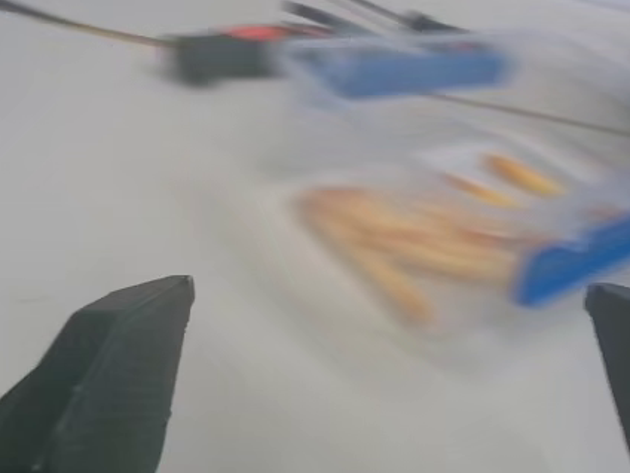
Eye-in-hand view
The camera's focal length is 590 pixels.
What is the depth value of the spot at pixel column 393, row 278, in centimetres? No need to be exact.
About 21 centimetres
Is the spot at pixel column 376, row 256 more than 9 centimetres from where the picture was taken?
Yep
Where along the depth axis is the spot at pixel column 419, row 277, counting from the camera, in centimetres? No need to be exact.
About 21 centimetres
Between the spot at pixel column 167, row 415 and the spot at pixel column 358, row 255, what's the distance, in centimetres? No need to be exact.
About 13 centimetres
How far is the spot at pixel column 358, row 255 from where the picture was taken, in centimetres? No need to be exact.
About 22 centimetres
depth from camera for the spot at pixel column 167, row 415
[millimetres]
About 89 millimetres
